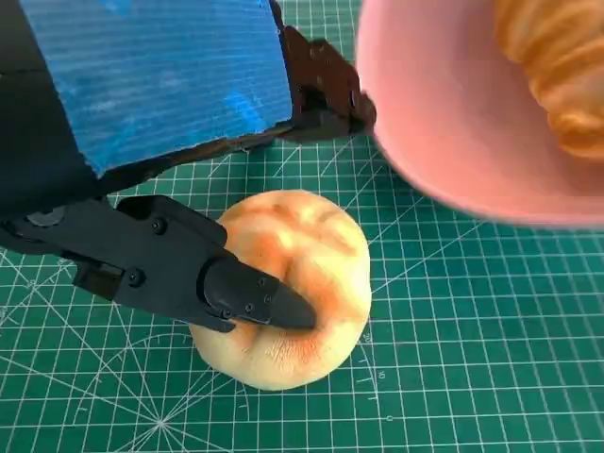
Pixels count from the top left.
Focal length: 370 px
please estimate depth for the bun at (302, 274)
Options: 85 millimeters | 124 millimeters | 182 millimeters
124 millimeters

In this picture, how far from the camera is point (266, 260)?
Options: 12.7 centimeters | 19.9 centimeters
12.7 centimeters

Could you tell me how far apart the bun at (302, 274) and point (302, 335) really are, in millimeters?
20 millimeters

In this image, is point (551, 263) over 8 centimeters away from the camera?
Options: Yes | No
Yes

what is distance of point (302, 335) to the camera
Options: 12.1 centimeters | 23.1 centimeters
12.1 centimeters

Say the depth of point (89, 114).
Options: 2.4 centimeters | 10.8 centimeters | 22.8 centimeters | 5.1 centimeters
5.1 centimeters

